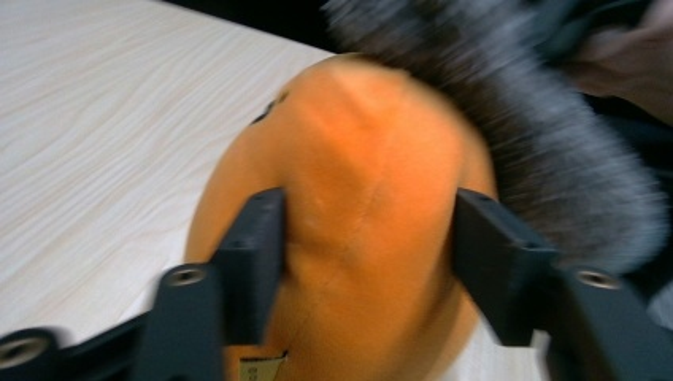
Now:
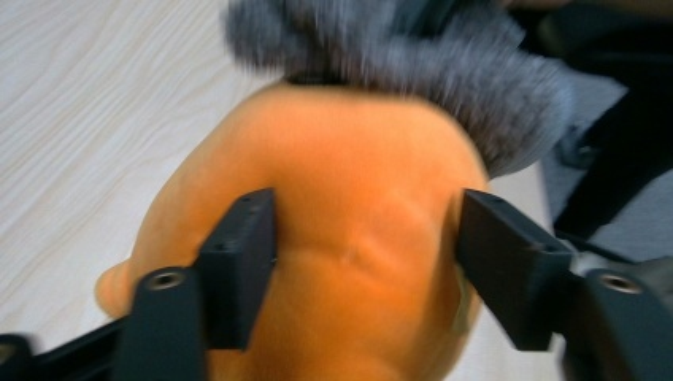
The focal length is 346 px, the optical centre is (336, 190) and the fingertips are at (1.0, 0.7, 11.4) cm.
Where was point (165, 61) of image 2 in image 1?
[184, 132]
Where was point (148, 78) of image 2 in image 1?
[163, 148]
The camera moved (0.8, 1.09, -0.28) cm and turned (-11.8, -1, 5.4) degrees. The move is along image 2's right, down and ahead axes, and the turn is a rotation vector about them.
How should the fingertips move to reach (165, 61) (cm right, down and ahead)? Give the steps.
Same point in image 1: (184, 132)
Lens distortion: small, but there's too little parallax to triangulate reliably
Depth ≈ 26.4 cm
Right of the camera ≈ -13.2 cm
Down from the camera ≈ -10.0 cm
Offset = (right, down, depth) - fingertips = (-13.2, -10.0, 26.4) - (1.0, 0.7, 11.4) = (-14.2, -10.7, 15.0) cm
Would the fingertips close on that exact spot? no
